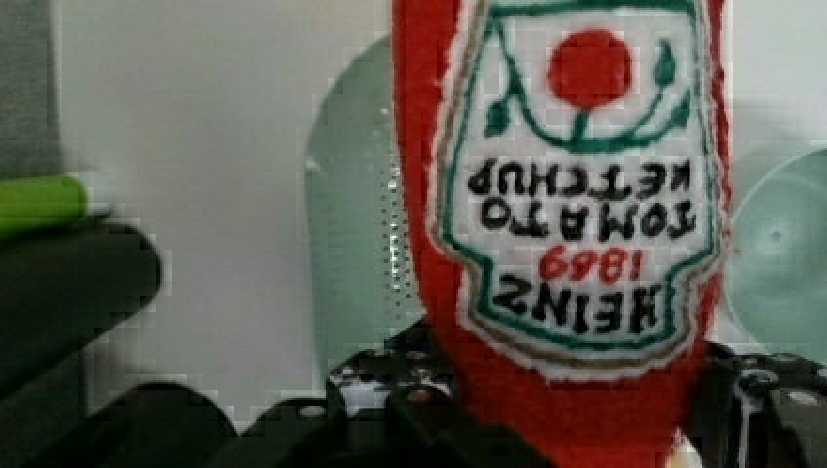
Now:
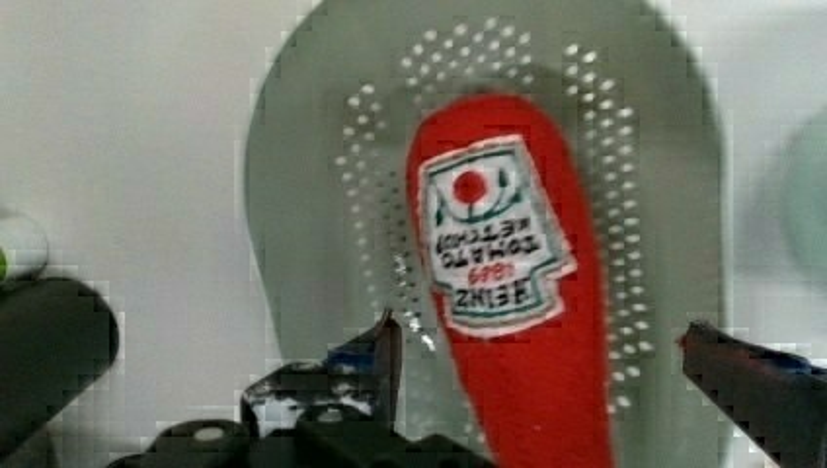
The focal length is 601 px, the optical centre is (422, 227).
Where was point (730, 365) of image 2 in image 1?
moved
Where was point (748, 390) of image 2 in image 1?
on the gripper
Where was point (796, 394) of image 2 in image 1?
on the gripper
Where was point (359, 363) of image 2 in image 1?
on the gripper
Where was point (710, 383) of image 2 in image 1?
moved
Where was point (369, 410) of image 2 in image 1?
on the gripper
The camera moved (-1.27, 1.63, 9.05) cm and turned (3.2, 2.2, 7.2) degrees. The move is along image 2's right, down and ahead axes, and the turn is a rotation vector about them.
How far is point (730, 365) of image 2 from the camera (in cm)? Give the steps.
Match in image 1: it moved, so can't triangulate
Estimated depth ≈ 14.6 cm
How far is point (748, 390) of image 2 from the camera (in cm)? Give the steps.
Match in image 1: it moves with the camera, so can't triangulate
Estimated depth ≈ 14.2 cm
